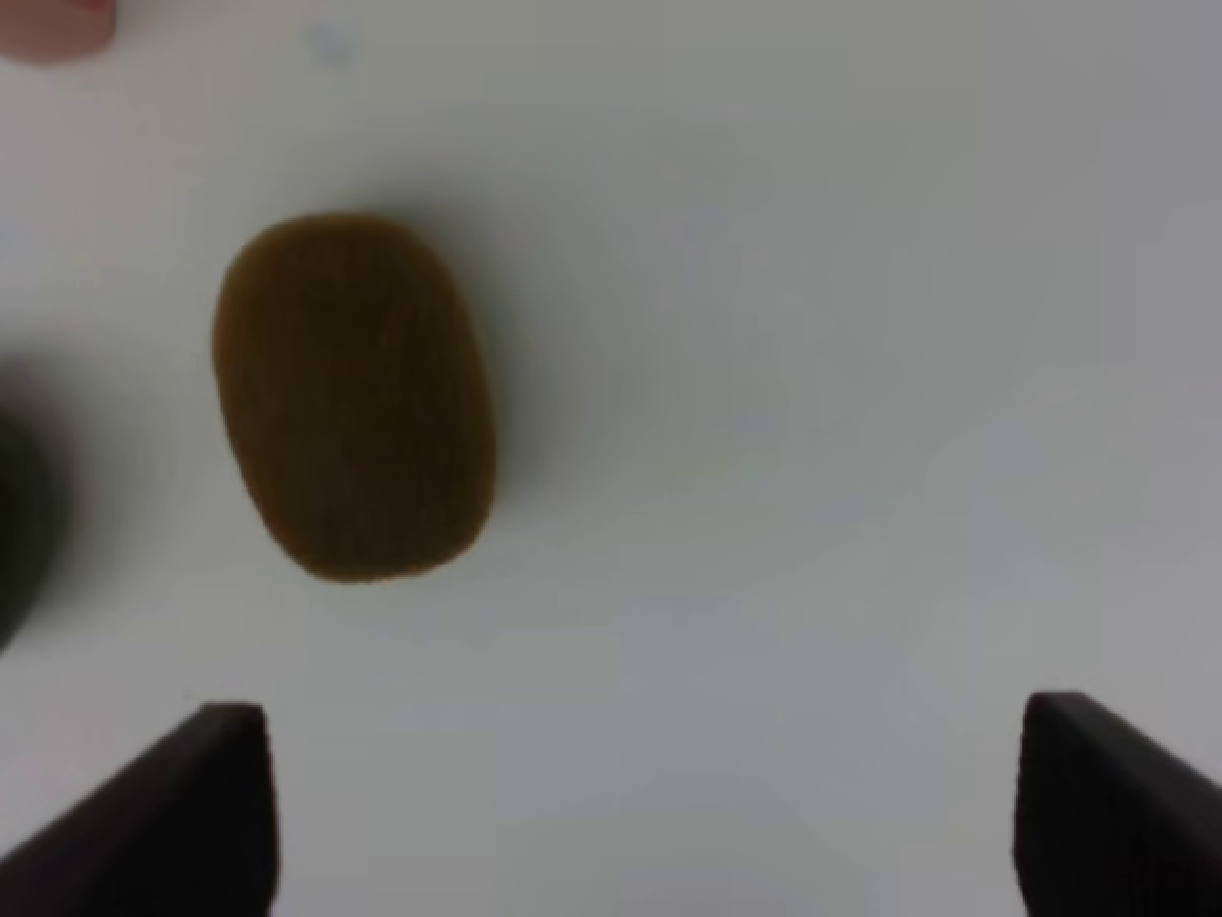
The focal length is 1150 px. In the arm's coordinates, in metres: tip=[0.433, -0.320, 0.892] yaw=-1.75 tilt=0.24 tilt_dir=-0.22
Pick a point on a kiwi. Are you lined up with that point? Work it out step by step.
Kiwi: pixel (346, 348)
Going straight down, the gripper lands at: (617, 486)
Error right in the image ≈ -0.059 m
Error up in the image ≈ 0.036 m
Image right, in the arm's axes = (cos(yaw), sin(yaw)) = (cos(-1.75), sin(-1.75)) = (-0.178, -0.984)
Image up, in the arm's axes = (-sin(yaw), cos(yaw)) = (0.984, -0.178)
Move = error right * image right + error up * image up = -0.059 * (-0.178, -0.984) + 0.036 * (0.984, -0.178) = (0.046, 0.052) m
New position = tip + move = (0.433, -0.320) + (0.046, 0.052) = (0.479, -0.268) m
Distance to move = sqrt(0.046^2 + 0.052^2) = 0.069 m
Lined up (within 0.02 m)? 0.069 >= 0.02, so no
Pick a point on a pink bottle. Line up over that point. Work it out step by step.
Pink bottle: pixel (58, 37)
Going straight down, the gripper lands at: (617, 486)
Error right in the image ≈ -0.120 m
Error up in the image ≈ 0.102 m
Image right, in the arm's axes = (cos(yaw), sin(yaw)) = (cos(-1.75), sin(-1.75)) = (-0.178, -0.984)
Image up, in the arm's axes = (-sin(yaw), cos(yaw)) = (0.984, -0.178)
Move = error right * image right + error up * image up = -0.120 * (-0.178, -0.984) + 0.102 * (0.984, -0.178) = (0.122, 0.100) m
New position = tip + move = (0.433, -0.320) + (0.122, 0.100) = (0.555, -0.220) m
Distance to move = sqrt(0.122^2 + 0.100^2) = 0.158 m
Already lined up (within 0.02 m)? 0.158 >= 0.02, so no
